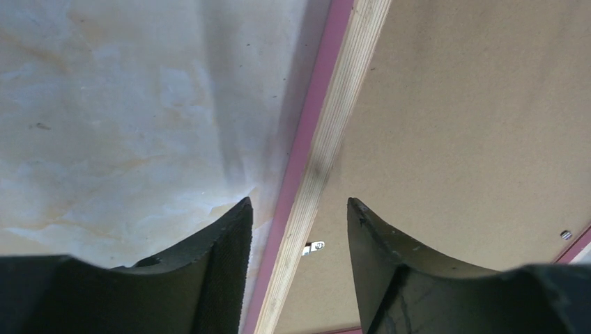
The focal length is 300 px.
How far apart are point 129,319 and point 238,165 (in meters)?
0.111

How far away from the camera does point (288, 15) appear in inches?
4.81

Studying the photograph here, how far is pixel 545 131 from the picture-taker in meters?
0.208

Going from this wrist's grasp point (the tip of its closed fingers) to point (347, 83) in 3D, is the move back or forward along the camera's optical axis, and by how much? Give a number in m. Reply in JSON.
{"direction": "back", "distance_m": 0.020}

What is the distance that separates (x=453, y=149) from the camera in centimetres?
19.2

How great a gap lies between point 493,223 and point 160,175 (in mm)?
260

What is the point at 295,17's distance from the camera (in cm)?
12.3

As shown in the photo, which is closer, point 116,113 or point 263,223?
point 116,113

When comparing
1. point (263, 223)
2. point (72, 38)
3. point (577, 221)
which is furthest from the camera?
point (577, 221)

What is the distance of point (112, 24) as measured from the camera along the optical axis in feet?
0.351

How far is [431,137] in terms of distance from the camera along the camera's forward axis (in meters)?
0.180

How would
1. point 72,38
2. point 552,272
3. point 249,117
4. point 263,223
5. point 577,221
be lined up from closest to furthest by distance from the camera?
1. point 552,272
2. point 72,38
3. point 249,117
4. point 263,223
5. point 577,221

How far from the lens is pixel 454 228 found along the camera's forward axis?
241mm

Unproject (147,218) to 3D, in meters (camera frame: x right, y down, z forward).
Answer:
(-0.080, 0.027, 0.156)

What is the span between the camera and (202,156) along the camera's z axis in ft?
0.477

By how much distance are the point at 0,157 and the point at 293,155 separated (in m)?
0.123

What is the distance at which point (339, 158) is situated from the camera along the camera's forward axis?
16.8cm

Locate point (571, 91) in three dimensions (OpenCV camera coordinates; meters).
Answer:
(0.177, -0.049, 0.194)

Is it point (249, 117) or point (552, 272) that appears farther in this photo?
point (249, 117)

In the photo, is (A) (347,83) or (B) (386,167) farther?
(B) (386,167)

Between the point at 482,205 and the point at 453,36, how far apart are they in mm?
145

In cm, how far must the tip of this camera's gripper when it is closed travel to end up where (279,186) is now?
2.5

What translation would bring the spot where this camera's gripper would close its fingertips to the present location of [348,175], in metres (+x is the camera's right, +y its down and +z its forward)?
(0.028, -0.014, 0.028)

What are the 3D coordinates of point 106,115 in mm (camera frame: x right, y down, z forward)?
(-80, -21, 123)

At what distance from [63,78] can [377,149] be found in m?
0.148

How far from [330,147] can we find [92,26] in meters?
0.105

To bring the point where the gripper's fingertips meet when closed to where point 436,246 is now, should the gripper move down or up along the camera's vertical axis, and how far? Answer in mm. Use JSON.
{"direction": "down", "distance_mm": 47}
